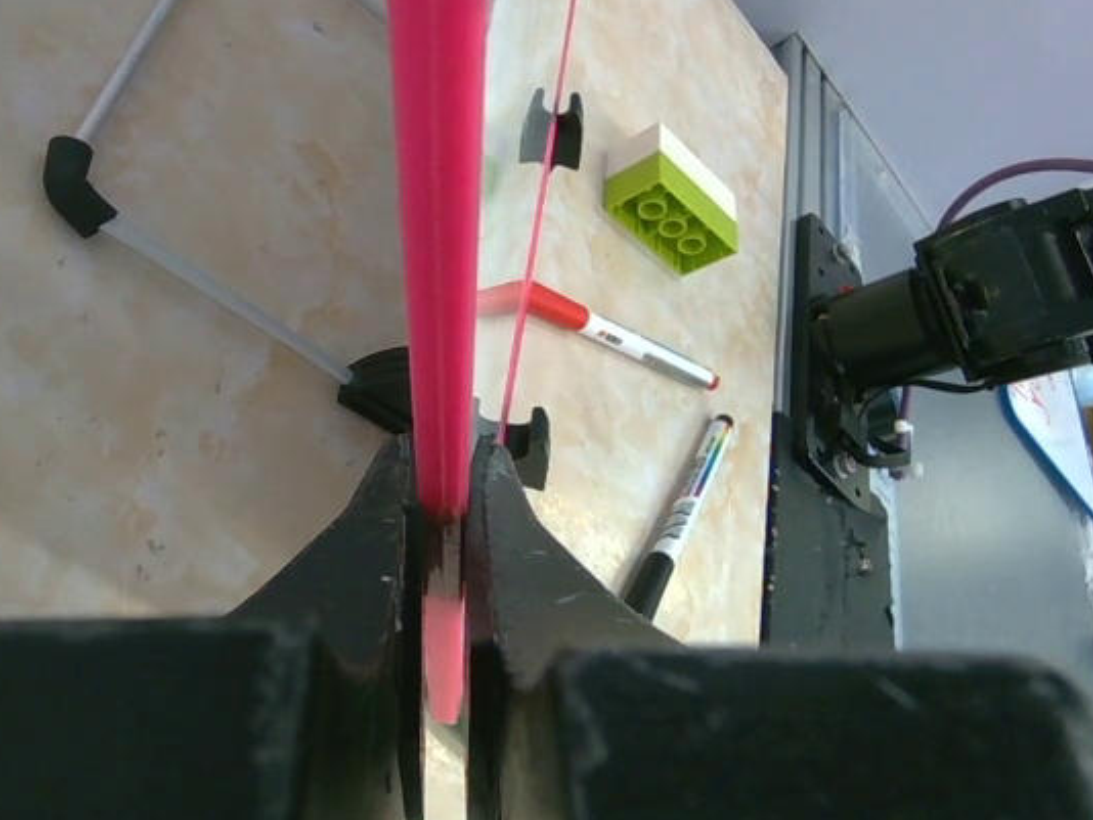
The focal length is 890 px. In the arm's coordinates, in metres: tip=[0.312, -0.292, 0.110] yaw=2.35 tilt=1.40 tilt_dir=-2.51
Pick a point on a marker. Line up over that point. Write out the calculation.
Marker: pixel (653, 571)
Going straight down, the gripper lands at: (176, 574)
Error right in the picture ≈ 0.186 m
Error up in the picture ≈ 0.029 m
Picture right, in the arm's axes = (cos(yaw), sin(yaw)) = (cos(2.35), sin(2.35)) = (-0.703, 0.711)
Picture up, in the arm's axes = (-sin(yaw), cos(yaw)) = (-0.711, -0.703)
Move = error right * picture right + error up * picture up = 0.186 * (-0.703, 0.711) + 0.029 * (-0.711, -0.703) = (-0.151, 0.112) m
Goal = tip + move = (0.312, -0.292) + (-0.151, 0.112) = (0.161, -0.180) m
Distance to move = sqrt((-0.151)^2 + 0.112^2) = 0.188 m
Already lined up (within 0.02 m)? 0.188 >= 0.02, so no
